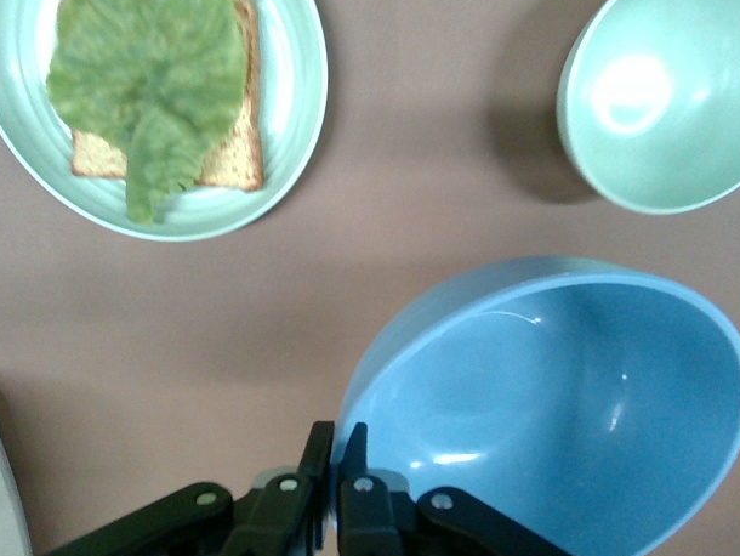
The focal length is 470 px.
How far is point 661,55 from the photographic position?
29.3 centimetres

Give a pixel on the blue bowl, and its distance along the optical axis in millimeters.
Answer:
(558, 403), 190 millimeters

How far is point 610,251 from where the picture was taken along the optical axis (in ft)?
1.140

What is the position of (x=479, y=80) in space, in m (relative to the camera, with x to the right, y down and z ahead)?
(0.070, -0.127, 0.304)

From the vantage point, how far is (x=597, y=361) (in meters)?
0.180

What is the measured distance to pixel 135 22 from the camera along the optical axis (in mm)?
256

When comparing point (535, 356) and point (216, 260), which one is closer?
point (535, 356)

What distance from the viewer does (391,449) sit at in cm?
18.6

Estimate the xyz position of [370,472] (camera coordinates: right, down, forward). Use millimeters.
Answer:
(0, 52, 125)

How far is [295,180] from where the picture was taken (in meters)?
0.293

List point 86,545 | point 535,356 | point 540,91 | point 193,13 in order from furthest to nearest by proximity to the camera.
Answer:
point 540,91, point 193,13, point 535,356, point 86,545

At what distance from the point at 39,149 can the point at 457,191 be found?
0.268 m

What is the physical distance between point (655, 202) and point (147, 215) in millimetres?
315

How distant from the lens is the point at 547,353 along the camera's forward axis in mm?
187

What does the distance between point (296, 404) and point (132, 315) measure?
142 mm

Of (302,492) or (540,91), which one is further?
(540,91)

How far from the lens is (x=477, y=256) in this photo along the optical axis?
0.345 metres

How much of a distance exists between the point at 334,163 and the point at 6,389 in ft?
1.018
